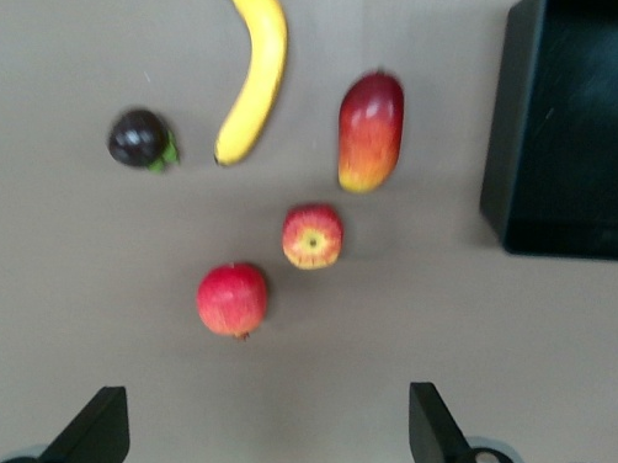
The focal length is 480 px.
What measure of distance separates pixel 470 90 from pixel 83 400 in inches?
23.98

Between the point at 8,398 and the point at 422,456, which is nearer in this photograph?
the point at 422,456

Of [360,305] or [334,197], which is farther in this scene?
[360,305]

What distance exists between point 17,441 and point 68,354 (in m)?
0.168

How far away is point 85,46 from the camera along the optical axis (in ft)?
1.596

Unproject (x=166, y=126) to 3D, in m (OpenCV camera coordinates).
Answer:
(-0.154, -0.114, 0.510)

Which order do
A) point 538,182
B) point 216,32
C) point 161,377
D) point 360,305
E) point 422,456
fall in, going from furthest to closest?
point 161,377 → point 360,305 → point 538,182 → point 216,32 → point 422,456

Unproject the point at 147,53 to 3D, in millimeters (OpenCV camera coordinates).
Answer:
(-169, -186, 487)

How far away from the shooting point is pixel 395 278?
1.824ft

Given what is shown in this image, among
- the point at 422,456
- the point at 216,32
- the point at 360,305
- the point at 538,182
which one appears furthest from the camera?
the point at 360,305

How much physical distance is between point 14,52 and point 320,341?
0.470m

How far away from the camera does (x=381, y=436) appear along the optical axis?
62.6 centimetres

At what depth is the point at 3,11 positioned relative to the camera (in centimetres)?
47.8

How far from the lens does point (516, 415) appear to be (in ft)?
1.993

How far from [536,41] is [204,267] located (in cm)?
40.6

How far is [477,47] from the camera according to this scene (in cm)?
47.5

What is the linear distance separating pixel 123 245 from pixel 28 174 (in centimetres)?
13.2

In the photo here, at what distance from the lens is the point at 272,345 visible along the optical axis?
59.0cm

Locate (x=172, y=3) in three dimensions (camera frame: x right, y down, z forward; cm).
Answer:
(-13.8, -23.1, 47.1)

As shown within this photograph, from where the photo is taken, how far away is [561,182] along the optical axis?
51.4 cm

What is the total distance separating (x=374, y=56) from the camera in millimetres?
481

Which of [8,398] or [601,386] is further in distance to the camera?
[8,398]

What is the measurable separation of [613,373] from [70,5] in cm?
74.2
